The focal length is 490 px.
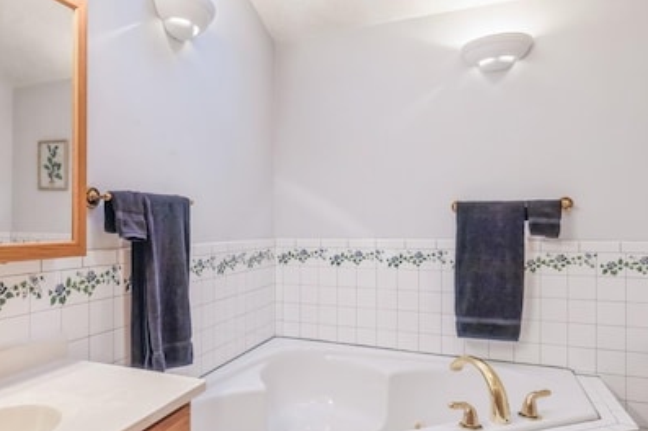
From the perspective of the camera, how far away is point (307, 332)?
2.84 m

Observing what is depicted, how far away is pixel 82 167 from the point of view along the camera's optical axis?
1410 mm

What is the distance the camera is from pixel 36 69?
50.0 inches

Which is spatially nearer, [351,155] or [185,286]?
[185,286]

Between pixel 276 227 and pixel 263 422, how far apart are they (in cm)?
109

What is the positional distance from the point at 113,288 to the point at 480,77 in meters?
1.99

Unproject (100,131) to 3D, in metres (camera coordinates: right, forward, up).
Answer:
(-0.74, 1.53, 0.28)

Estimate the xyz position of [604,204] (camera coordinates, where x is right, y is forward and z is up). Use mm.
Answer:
(1251, 2422, 56)

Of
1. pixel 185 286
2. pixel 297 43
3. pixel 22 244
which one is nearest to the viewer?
pixel 22 244

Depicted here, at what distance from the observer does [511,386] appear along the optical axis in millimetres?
2342

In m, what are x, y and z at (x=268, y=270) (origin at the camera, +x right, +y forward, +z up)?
(-0.33, 2.79, -0.31)

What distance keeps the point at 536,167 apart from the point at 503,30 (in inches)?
27.3

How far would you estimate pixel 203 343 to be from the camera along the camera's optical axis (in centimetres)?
213

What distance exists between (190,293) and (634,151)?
2.05 meters

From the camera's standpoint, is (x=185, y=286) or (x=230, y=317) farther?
(x=230, y=317)

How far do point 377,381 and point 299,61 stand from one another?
177 centimetres

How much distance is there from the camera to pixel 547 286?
8.21ft

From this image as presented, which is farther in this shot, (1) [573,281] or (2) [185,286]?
(1) [573,281]

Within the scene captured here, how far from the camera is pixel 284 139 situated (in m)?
2.86

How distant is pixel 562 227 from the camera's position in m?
2.46

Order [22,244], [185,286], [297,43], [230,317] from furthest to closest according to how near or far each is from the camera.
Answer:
[297,43] > [230,317] > [185,286] > [22,244]

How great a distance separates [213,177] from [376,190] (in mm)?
926

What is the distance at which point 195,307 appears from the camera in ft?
6.75
